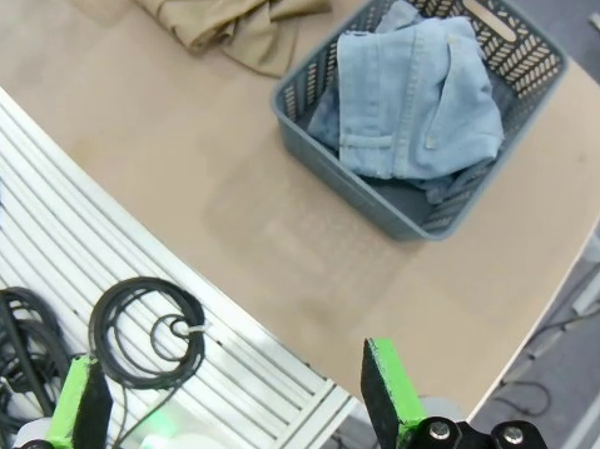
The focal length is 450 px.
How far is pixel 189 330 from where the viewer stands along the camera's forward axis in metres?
0.661

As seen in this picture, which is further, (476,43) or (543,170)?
(543,170)

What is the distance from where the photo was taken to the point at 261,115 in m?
0.573

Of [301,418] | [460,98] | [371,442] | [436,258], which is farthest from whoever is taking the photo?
[371,442]

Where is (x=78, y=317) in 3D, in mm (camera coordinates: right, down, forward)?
(-366, 147, 672)

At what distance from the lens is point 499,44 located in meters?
0.536

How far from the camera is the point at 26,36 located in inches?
23.18

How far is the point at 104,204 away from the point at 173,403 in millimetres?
335

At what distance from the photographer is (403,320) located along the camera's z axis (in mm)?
539

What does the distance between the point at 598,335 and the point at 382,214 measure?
4.914 feet

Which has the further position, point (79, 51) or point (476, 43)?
point (79, 51)

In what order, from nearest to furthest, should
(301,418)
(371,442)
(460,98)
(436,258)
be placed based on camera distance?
(460,98) → (436,258) → (301,418) → (371,442)

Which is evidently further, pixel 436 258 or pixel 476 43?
pixel 436 258

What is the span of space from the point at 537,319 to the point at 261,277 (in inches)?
14.59

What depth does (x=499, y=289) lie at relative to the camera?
0.545 meters

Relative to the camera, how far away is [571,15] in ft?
5.235

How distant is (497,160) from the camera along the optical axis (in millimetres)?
435

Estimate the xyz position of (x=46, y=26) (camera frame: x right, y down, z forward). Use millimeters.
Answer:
(-403, -316, 591)

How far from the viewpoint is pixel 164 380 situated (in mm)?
647

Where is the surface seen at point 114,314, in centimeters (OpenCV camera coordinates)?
(-29.7, 14.0, 67.1)

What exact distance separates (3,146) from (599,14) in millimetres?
2288

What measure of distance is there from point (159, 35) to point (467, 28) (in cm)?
41.4
